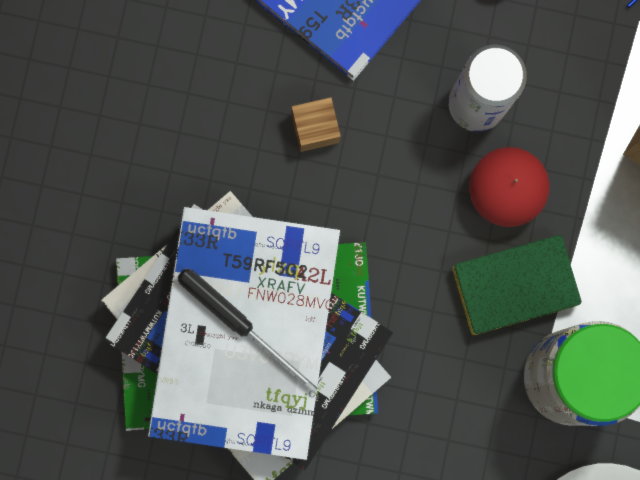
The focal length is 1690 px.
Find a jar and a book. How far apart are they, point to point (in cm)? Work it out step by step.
Jar: at (585, 374), depth ≈ 137.8 cm
Book: at (229, 367), depth ≈ 144.1 cm
Difference in the image plane ≈ 29.4 cm
Depth difference = 144.1 - 137.8 = 6.3 cm
Total distance = sqrt(difference in the image plane^2 + depth difference^2) = sqrt(29.4^2 + 6.3^2) = 30.1 cm
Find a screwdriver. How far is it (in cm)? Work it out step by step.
Location: (232, 317)
Edge pixels: (180, 272), (315, 390)
Size in pixels = sqrt((315 - 180)^2 + (390 - 272)^2) = 179 px
Physical size ≈ 15.2 cm
Distance from the camera = focal length * physical size / size in pixels = 1690 * 15.2 / 179 = 143.5 cm
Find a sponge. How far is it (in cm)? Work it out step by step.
Location: (516, 284)
Edge pixels: (461, 300), (571, 269)
Size in pixels = sqrt((571 - 461)^2 + (300 - 269)^2) = 114 px
Physical size ≈ 10.4 cm
Distance from the camera = focal length * physical size / size in pixels = 1690 * 10.4 / 114 = 154.2 cm
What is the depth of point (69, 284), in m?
1.526
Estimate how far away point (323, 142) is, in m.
1.522
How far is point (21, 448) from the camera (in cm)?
150.9
